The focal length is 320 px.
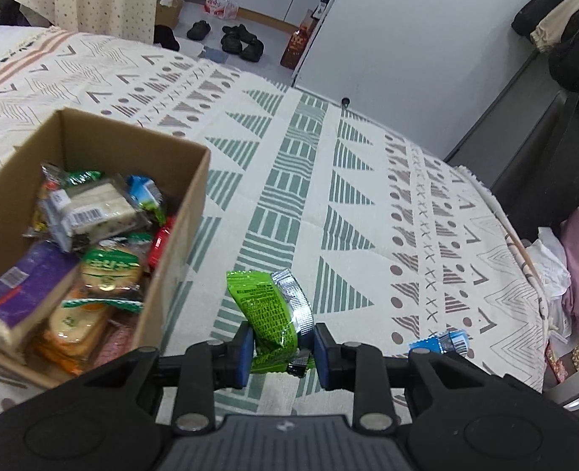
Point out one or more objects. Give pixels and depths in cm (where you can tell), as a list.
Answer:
- green snack packet [269,311]: 13.8 cm
- cardboard box [174,244]: 17.9 cm
- blue packet [441,342]
- dark chair [557,159]
- cream cloth [351,210]: 40.1 cm

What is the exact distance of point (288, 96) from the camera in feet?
1.754

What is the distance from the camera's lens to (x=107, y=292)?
0.589 ft

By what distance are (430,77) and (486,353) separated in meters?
1.368

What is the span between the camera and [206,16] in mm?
1886

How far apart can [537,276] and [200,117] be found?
0.640 m

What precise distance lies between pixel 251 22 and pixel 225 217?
2.460 meters

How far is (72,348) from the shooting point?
6.40 inches

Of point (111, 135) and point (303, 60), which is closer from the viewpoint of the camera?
point (111, 135)

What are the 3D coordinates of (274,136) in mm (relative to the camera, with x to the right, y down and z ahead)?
(-22, -146, 448)

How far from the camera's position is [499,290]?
41.3cm

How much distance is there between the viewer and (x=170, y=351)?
0.219m

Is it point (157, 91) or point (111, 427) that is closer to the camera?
point (111, 427)

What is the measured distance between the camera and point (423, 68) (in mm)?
1242

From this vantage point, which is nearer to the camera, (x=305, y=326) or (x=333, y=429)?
(x=333, y=429)

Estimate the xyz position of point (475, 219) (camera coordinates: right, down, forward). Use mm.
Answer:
(343, -34, 508)

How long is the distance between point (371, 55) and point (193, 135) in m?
1.252

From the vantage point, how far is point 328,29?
1.235m
